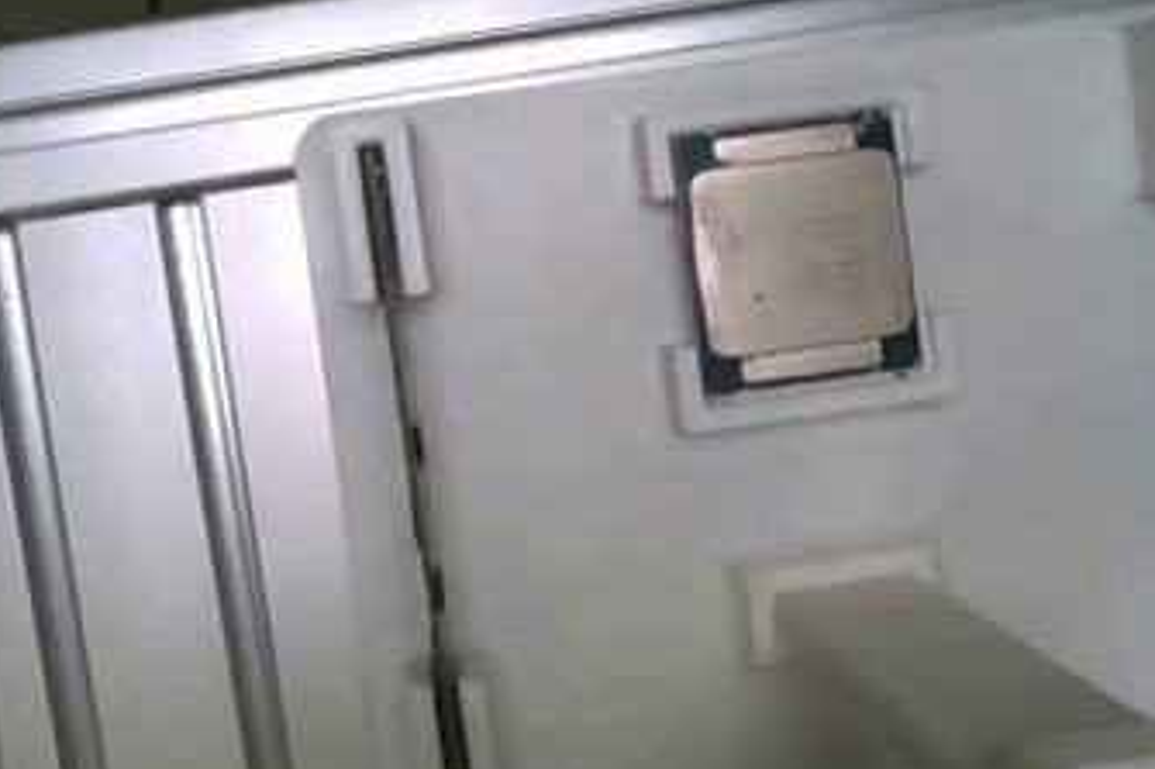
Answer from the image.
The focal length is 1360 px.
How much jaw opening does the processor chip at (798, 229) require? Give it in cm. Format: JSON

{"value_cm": 4.2}

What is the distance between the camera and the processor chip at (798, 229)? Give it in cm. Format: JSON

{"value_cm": 26.9}

